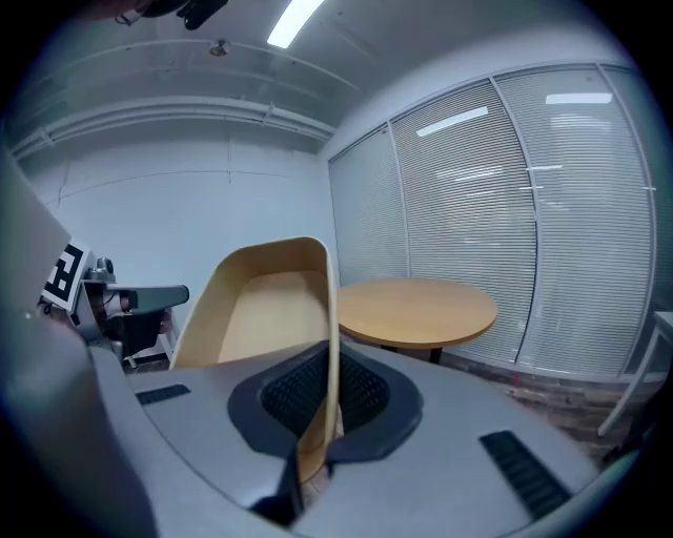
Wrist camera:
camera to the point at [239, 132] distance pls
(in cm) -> 157.9 centimeters
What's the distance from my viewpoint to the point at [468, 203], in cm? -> 98.0 centimeters
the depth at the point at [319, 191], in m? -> 2.299 meters
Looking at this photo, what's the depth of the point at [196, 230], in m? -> 1.427 meters
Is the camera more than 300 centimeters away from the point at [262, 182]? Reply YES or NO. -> NO
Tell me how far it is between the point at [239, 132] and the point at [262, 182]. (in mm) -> 837 millimeters
